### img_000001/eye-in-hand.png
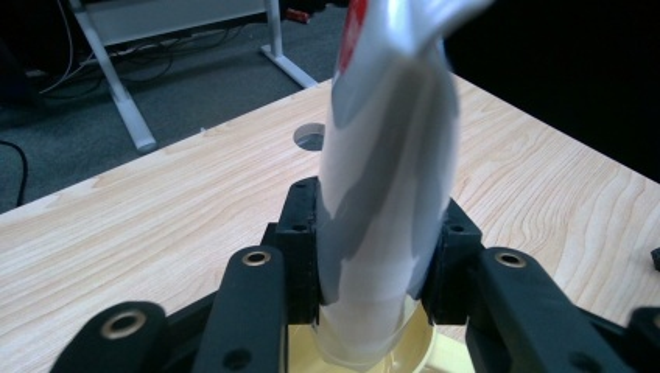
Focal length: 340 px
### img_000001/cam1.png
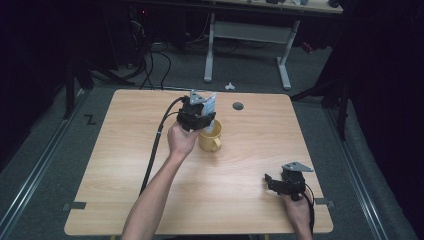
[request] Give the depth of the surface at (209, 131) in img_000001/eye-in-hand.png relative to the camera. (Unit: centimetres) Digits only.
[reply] 39.1
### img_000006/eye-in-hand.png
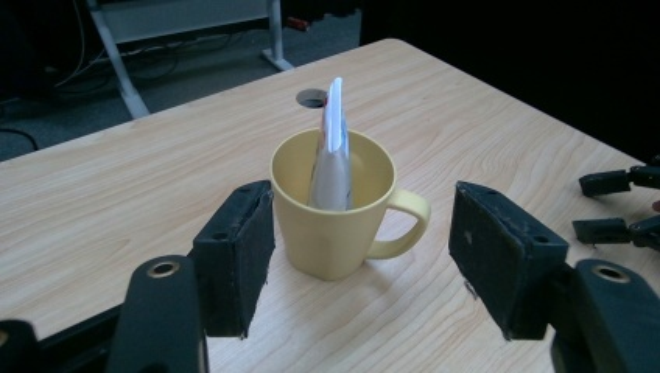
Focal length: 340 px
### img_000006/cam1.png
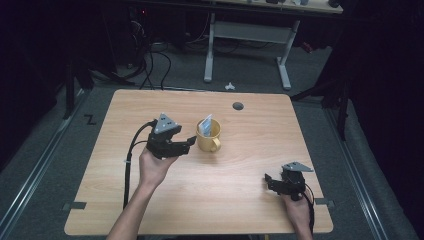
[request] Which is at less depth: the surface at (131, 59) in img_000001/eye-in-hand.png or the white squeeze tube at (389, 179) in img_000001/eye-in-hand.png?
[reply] white squeeze tube at (389, 179) in img_000001/eye-in-hand.png
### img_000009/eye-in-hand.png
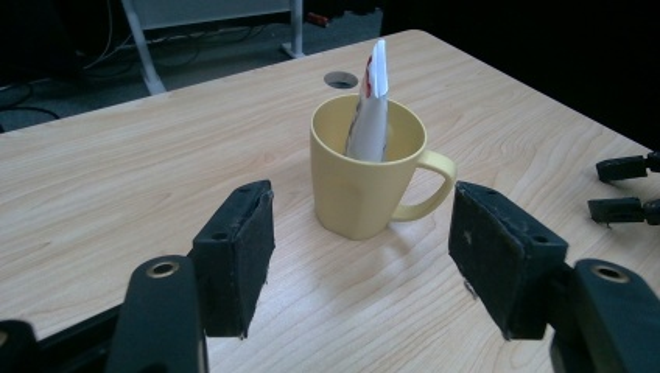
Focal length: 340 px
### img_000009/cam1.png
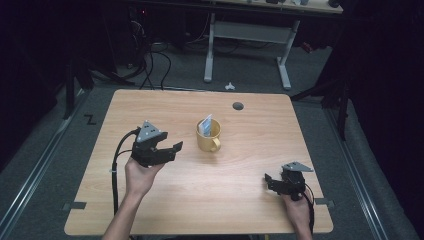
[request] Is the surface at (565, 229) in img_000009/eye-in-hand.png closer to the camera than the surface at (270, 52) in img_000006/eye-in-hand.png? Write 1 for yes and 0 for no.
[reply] 1
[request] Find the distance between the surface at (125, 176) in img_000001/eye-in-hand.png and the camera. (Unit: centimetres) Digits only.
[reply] 34.1
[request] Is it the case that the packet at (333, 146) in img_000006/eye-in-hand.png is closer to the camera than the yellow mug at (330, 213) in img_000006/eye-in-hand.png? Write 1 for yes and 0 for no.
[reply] 1
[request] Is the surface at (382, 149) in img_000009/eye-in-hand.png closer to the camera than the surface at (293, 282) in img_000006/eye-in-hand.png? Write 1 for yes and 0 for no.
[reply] 1
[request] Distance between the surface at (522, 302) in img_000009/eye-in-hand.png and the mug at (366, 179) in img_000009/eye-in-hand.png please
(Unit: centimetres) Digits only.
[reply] 16.7
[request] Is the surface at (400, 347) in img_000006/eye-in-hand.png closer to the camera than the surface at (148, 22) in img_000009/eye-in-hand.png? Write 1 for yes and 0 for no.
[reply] 1
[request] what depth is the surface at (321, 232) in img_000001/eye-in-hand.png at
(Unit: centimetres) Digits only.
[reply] 7.7
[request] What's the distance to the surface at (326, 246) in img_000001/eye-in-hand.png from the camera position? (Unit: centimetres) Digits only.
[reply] 7.6
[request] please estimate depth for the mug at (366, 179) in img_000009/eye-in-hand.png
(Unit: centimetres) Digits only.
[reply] 23.5
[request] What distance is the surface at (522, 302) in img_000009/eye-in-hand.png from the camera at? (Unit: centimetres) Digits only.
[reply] 7.2
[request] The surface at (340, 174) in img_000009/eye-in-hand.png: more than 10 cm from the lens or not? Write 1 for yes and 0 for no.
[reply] 1
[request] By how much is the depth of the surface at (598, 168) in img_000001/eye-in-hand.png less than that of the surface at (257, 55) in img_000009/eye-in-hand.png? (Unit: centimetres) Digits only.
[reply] 147.8
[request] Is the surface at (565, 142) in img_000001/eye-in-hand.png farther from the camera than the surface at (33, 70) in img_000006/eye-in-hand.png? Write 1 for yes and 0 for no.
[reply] 0
